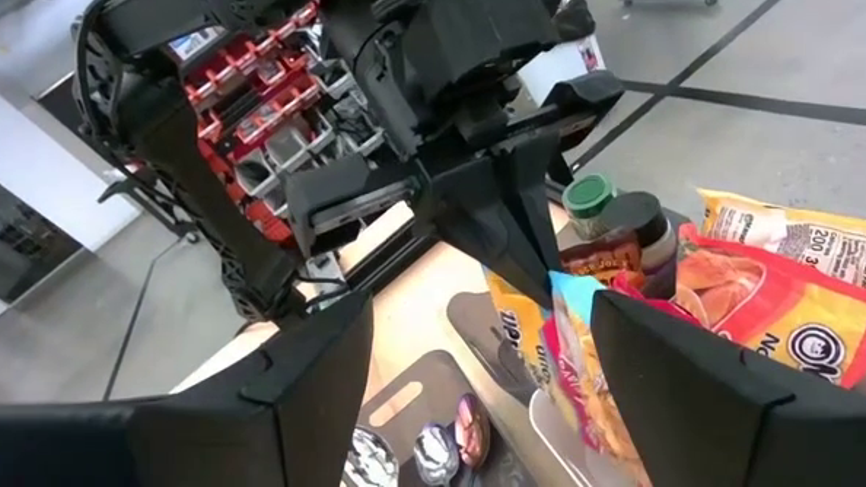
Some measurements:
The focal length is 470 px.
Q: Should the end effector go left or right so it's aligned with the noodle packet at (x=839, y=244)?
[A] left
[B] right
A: B
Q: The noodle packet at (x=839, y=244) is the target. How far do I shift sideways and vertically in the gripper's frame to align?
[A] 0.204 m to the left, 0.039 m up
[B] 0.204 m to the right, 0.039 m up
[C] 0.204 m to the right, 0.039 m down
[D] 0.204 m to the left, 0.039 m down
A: C
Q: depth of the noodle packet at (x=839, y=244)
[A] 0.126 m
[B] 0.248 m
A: B
